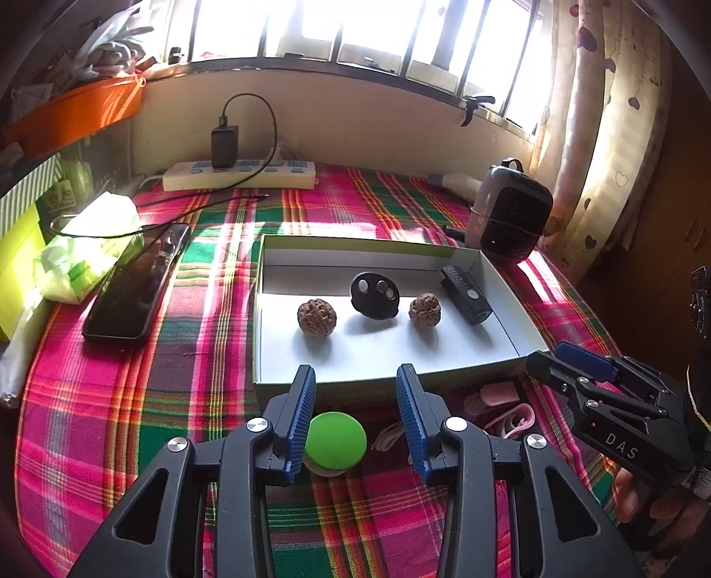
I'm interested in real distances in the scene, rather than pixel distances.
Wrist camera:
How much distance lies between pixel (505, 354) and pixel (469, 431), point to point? 19.4 centimetres.
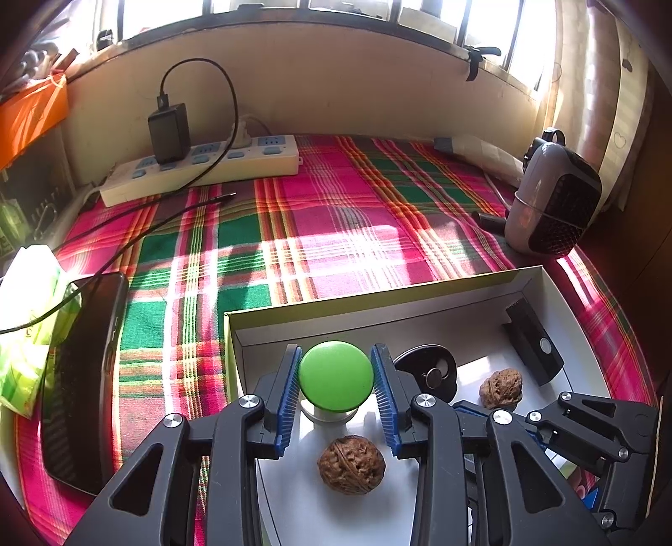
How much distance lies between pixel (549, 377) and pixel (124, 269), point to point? 33.3 centimetres.
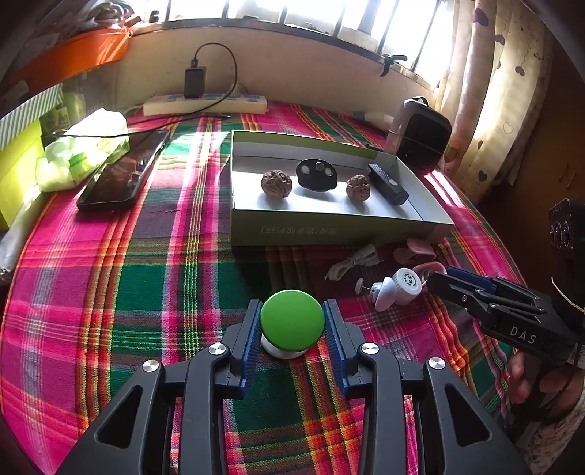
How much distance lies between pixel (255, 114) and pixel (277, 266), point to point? 35.3 centimetres.
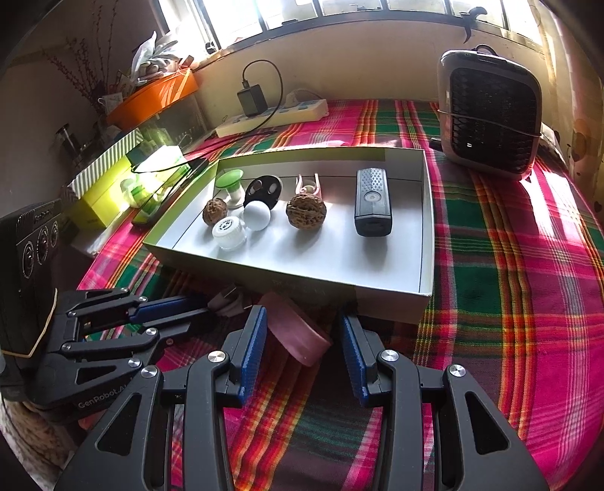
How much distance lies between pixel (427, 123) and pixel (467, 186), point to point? 18.3 centimetres.
